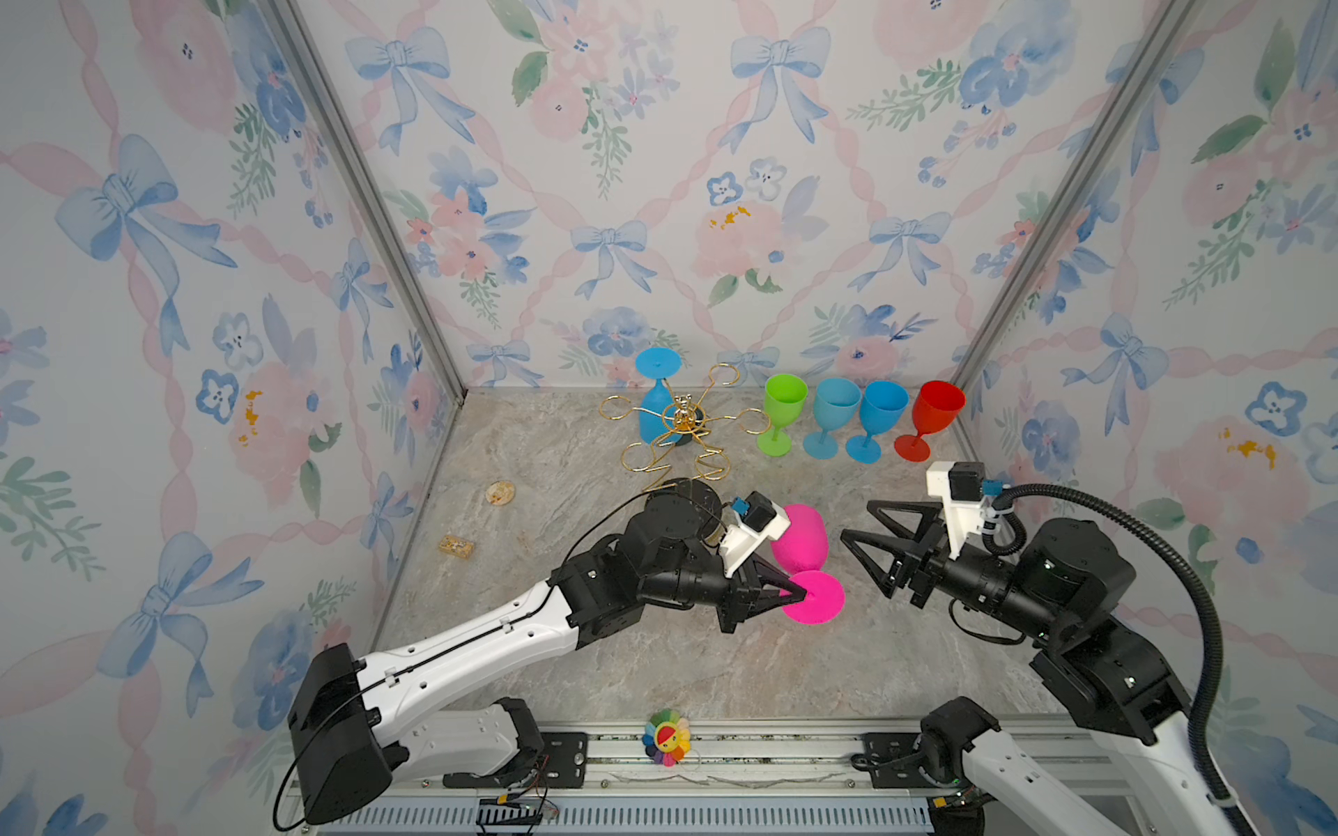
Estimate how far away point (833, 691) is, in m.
0.823
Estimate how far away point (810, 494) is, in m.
1.056
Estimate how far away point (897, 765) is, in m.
0.750
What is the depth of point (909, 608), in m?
0.909
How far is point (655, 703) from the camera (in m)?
0.810
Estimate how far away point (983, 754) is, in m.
0.626
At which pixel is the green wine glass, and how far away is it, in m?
(785, 396), 1.006 m
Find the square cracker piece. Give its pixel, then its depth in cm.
(463, 549), 95.9 cm
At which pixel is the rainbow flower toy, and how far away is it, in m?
(666, 736), 0.770 m
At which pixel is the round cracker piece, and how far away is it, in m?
(499, 493), 1.045 m
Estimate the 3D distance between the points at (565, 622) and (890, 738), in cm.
57.6
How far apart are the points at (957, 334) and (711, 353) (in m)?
0.541
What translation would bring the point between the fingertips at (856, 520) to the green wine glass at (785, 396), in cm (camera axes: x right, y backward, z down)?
0.5, -41.1, -17.9
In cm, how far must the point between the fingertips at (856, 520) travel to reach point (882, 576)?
7.3
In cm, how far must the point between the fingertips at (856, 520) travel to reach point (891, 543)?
7.5
